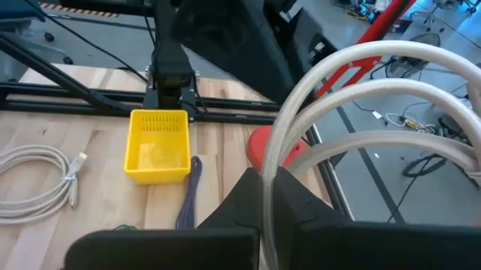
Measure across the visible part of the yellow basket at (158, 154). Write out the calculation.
Real span ≈ 15.5 cm
Edge pixels: (157, 110), (157, 183)
Span in the image = 183 - 110 = 73 px
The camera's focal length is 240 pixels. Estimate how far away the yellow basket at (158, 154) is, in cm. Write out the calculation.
Distance = focal length * real span / span in the image = 240 * 15.5 / 73 = 51.0 cm
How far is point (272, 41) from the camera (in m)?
0.119
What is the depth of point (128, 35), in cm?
232.5
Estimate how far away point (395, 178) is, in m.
1.788
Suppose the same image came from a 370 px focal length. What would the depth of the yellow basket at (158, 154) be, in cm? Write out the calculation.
Distance = focal length * real span / span in the image = 370 * 15.5 / 73 = 78.6 cm
